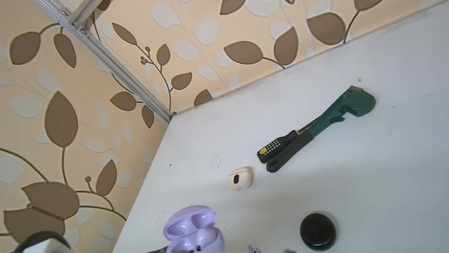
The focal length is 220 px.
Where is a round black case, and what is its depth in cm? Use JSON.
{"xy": [318, 231], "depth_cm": 30.8}
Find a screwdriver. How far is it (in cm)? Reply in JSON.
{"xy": [273, 146], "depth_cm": 43.7}
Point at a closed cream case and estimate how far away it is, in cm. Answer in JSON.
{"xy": [239, 178], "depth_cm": 44.6}
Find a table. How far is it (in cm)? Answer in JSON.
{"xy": [375, 221], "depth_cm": 29.2}
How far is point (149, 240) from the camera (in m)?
0.54
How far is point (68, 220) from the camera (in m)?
0.59
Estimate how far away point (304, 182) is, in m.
0.38
